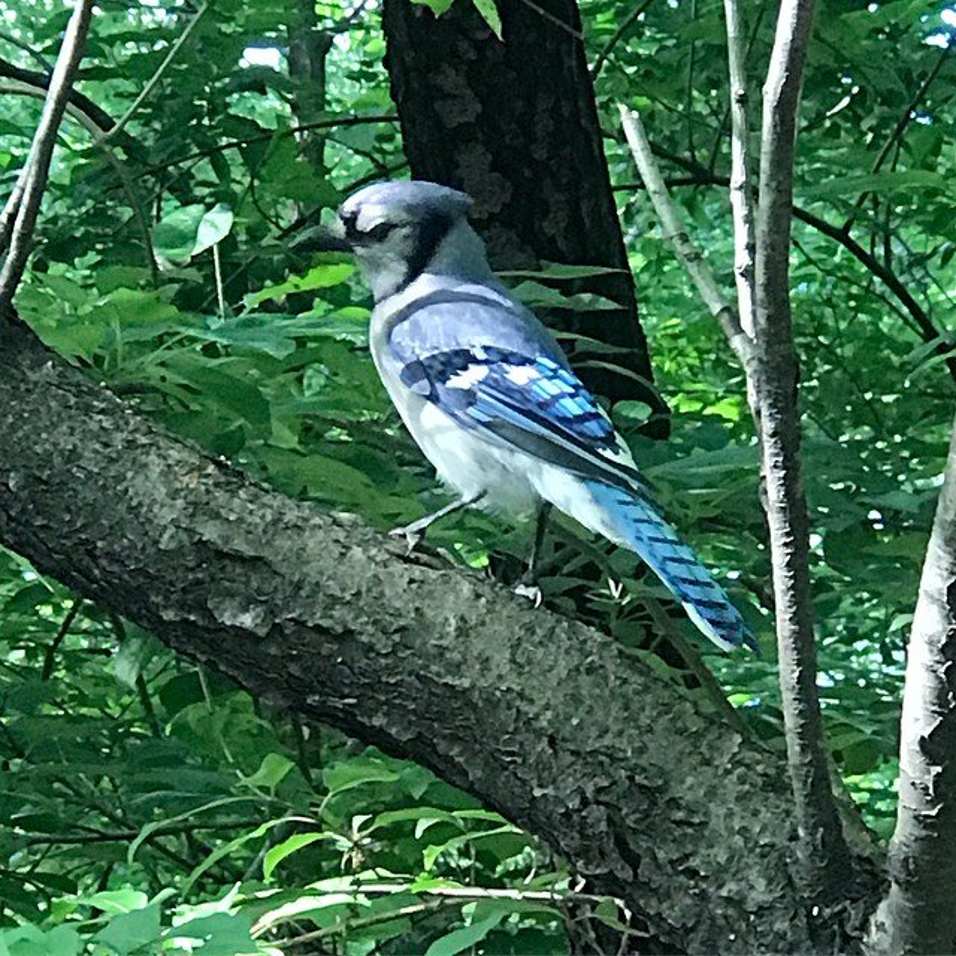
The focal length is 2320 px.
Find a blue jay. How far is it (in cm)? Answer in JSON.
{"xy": [502, 389], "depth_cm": 99.0}
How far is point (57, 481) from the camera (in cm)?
79.3
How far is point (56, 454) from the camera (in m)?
0.80
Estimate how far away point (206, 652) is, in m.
0.79
